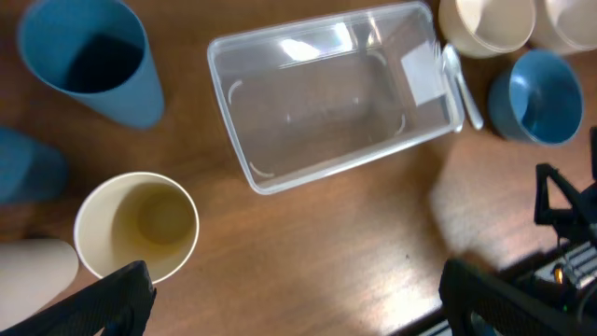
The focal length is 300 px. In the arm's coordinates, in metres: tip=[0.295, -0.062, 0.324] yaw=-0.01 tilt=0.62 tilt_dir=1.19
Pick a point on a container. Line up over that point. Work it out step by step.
Container: pixel (337, 92)
Spot straight below the gripper: (236, 219)
Gap right in the picture ~ 0.149 m
Gap up in the picture ~ 0.199 m
Picture right, in the arm's axes = (cos(yaw), sin(yaw)) = (cos(-0.01), sin(-0.01)) = (1.000, -0.010)
Picture up, in the arm's axes = (-sin(yaw), cos(yaw)) = (0.010, 1.000)
Move = gap right * picture right + gap up * picture up = 0.149 * (1.000, -0.010) + 0.199 * (0.010, 1.000) = (0.151, 0.198) m
New position = tip + move = (0.295, -0.062) + (0.151, 0.198) = (0.446, 0.136) m
Distance to move = sqrt(0.151**2 + 0.198**2) = 0.249 m
Lined up before the move (within 0.02 m)? 0.249 >= 0.02, so no
